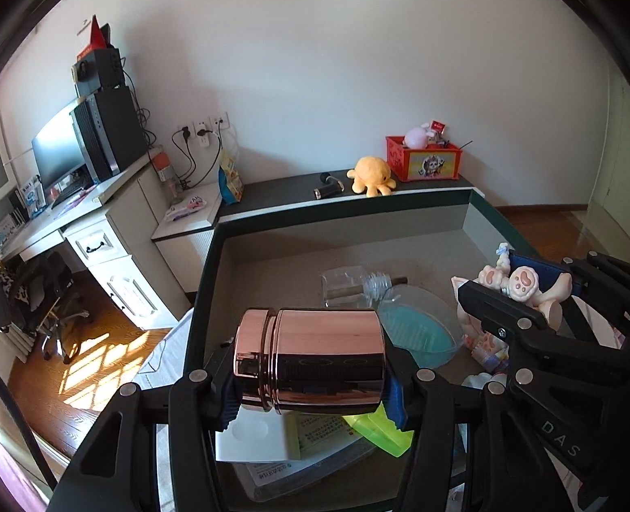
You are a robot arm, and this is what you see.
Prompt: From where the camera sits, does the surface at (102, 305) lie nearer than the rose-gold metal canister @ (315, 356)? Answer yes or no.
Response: No.

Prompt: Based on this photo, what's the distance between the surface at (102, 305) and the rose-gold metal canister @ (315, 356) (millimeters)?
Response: 1793 millimeters.

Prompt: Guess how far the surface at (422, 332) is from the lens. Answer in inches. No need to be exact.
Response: 6 inches.

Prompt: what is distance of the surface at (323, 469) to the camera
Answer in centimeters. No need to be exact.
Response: 9 centimeters.

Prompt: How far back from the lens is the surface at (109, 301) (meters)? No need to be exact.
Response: 1.20 meters.

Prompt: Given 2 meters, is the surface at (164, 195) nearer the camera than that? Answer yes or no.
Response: Yes.

